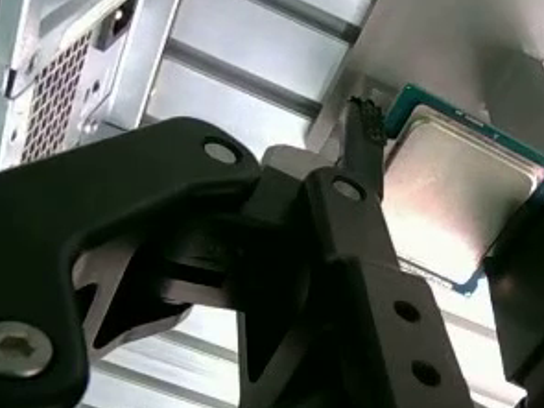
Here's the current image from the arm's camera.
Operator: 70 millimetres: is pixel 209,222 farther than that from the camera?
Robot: Yes
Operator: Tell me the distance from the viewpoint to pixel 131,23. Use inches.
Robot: 12
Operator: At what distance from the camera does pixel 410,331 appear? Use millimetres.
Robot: 83
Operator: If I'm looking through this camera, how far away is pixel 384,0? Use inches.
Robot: 12
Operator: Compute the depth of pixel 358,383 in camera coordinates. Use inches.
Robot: 3
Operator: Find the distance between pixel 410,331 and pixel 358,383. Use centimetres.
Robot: 1
